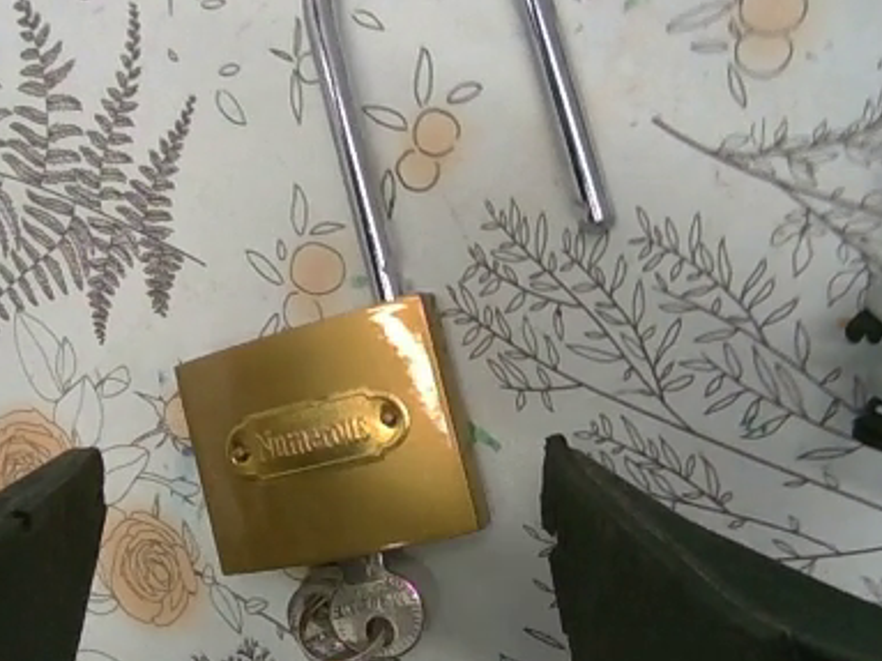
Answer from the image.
The brass padlock at x=332, y=438 sits 2.1 cm from the gripper's fingertips.
